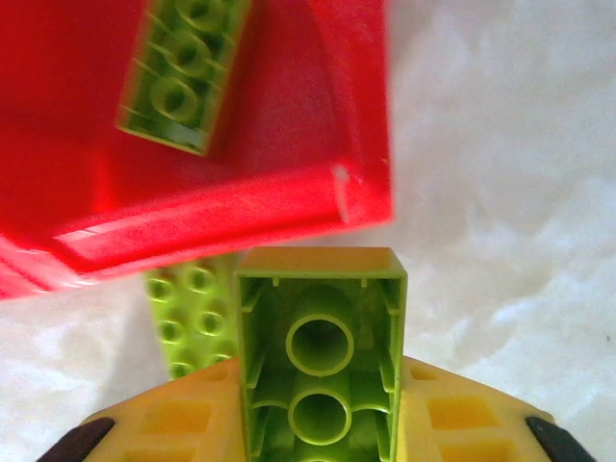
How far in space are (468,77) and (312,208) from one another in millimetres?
83

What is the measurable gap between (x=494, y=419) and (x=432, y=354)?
9.3 centimetres

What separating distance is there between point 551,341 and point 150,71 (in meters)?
0.179

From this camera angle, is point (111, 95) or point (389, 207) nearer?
point (389, 207)

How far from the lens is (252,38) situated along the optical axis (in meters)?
0.140

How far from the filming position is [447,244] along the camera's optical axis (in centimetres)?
14.8

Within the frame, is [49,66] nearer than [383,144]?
No

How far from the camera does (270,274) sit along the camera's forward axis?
7.1 centimetres

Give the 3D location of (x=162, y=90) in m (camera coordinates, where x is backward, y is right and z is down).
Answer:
(-0.131, -0.051, -0.050)

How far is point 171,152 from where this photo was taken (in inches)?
5.99

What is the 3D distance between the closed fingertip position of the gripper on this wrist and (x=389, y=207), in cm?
5.4

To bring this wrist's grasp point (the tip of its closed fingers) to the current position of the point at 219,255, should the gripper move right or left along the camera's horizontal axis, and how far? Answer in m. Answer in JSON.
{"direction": "left", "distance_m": 0.033}

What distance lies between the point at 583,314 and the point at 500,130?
0.078m

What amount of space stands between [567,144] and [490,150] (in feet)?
0.092

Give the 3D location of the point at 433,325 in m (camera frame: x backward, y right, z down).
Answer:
(-0.151, 0.050, 0.036)

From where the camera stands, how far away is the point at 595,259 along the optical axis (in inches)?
5.62

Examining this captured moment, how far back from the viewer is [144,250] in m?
0.124

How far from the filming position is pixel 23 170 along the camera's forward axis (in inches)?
4.61

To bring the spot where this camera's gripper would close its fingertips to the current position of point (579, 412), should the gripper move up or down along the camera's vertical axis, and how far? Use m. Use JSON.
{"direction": "down", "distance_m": 0.035}

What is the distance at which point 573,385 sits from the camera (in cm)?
14.7

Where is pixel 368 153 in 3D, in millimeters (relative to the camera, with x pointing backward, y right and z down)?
(-96, 15, -21)

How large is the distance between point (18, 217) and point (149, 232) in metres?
0.038

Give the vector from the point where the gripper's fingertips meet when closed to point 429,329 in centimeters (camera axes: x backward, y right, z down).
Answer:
(-5.8, 4.8, 0.3)

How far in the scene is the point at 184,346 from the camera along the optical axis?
0.140 meters

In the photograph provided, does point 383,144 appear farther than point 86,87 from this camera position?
No
